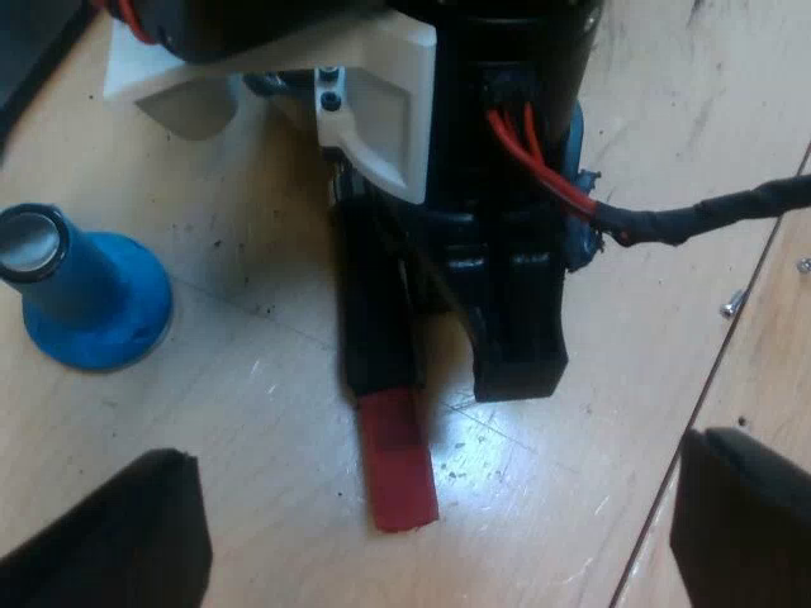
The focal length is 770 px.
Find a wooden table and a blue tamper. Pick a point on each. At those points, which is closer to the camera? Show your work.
Wooden table: at (241, 431), depth ≈ 27.8 cm
Blue tamper: at (89, 291), depth ≈ 24.0 cm
Depths: 24.0 < 27.8
Closer to the camera: blue tamper
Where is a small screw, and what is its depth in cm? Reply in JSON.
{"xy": [735, 304], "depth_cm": 30.6}
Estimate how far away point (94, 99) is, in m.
0.30
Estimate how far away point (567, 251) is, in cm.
18.7
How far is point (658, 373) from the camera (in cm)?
29.7
